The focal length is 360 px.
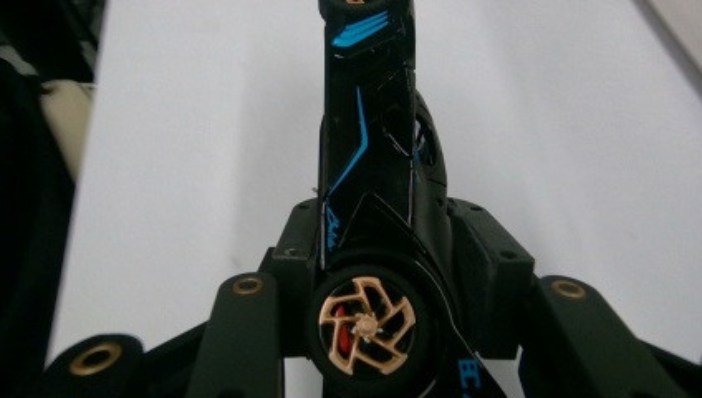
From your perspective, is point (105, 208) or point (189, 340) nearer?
point (189, 340)

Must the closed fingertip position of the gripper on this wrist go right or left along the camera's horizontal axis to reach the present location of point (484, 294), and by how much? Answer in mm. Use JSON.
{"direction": "right", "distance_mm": 18}

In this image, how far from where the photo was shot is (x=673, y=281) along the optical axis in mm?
136

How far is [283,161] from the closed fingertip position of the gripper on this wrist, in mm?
59

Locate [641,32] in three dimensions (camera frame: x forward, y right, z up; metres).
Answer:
(0.185, 0.151, 0.086)

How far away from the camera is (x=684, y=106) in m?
0.168

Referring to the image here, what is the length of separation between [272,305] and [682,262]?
0.162m

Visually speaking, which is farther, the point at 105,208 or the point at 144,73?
the point at 144,73

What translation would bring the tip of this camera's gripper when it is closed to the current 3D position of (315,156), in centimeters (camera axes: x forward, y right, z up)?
(4.1, -2.4, 2.4)

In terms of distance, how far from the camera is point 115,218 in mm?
142

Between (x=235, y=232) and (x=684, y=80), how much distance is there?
221 mm

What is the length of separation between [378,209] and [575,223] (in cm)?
10.9

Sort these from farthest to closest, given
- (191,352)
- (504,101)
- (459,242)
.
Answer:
1. (504,101)
2. (459,242)
3. (191,352)

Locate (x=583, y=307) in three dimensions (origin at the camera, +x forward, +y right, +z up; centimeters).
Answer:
(6.2, 4.1, -1.9)

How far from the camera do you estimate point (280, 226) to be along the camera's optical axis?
14.2cm

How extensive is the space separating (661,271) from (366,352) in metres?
0.137

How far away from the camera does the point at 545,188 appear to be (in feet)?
0.495

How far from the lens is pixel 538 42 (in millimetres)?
182

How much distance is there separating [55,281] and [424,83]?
0.235 m

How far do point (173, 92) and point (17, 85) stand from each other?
20.3 centimetres

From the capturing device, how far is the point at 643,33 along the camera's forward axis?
0.185 meters

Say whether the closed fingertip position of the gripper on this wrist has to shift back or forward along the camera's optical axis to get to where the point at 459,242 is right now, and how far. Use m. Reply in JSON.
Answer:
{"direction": "back", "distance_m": 0.026}

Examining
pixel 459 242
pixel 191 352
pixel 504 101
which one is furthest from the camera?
pixel 504 101

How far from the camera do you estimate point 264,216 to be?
0.143 metres

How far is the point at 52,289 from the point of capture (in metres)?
0.208

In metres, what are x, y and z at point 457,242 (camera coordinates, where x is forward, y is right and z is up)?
(0.087, 0.026, -0.011)

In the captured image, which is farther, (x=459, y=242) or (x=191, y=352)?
(x=459, y=242)
